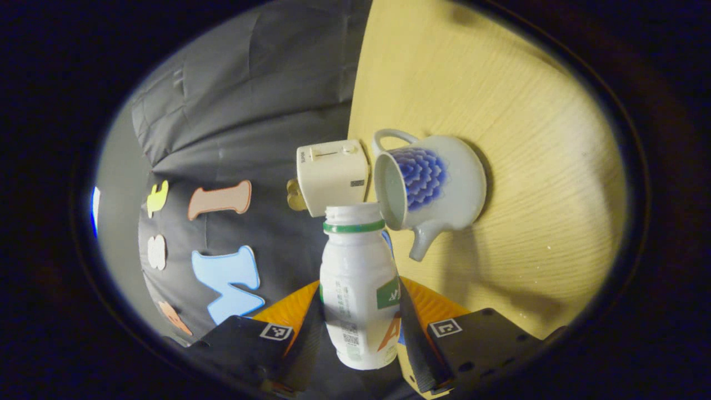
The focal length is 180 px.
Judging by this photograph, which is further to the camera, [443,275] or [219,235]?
[219,235]

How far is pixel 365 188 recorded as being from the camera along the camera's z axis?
40.7 cm

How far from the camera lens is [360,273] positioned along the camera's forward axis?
0.097 metres

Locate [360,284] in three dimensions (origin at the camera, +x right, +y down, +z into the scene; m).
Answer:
(0.003, 0.056, 0.095)

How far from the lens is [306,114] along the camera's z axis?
601 millimetres

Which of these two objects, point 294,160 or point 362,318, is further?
point 294,160

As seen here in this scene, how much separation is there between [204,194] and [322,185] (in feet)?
1.953

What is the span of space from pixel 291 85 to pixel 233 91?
0.773ft

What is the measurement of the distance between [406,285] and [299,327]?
0.087 metres

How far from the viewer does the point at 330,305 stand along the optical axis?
101mm

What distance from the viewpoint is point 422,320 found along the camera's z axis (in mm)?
72

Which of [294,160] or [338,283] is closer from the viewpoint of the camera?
[338,283]

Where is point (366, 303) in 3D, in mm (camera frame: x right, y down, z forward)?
(7, 71, 93)

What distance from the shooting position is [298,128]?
621mm

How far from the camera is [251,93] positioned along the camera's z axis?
1.415ft

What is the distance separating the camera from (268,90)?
0.436 metres

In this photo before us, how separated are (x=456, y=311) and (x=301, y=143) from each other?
727 mm
